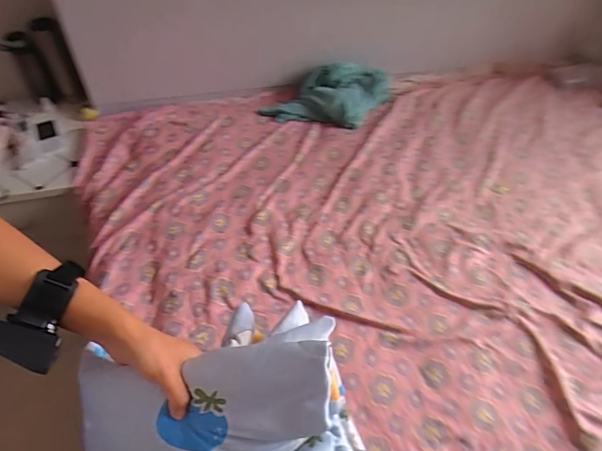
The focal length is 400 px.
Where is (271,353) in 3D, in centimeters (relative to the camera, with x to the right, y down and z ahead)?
(-2.9, 12.7, 39.7)

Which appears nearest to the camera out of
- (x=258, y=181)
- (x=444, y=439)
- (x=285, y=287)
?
(x=444, y=439)

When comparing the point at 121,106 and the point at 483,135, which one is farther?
the point at 121,106

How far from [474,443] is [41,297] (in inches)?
26.68

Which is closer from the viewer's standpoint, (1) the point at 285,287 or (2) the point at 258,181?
(1) the point at 285,287

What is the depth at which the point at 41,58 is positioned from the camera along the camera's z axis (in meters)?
1.06

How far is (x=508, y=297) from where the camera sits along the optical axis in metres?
0.84

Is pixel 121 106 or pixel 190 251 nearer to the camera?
pixel 190 251

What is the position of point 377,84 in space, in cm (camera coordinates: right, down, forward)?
(20.5, -37.6, 106.3)

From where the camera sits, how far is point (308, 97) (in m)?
1.10

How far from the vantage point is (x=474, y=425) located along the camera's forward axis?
0.69 meters

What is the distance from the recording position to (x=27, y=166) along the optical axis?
99.4 cm

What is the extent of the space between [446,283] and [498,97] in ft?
2.10

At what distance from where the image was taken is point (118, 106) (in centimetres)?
118.0

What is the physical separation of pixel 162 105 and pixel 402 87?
718mm

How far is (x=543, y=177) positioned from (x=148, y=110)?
1.09m

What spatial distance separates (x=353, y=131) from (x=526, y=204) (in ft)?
1.54

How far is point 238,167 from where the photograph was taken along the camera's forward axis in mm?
1004

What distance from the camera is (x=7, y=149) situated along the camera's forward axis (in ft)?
3.31

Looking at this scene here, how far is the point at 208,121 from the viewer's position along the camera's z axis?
43.69 inches

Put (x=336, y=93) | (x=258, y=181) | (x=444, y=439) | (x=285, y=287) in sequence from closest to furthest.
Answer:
(x=444, y=439) < (x=285, y=287) < (x=258, y=181) < (x=336, y=93)

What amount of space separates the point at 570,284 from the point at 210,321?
0.76 m

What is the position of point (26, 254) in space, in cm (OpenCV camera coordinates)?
(-25.8, 2.7, 37.4)
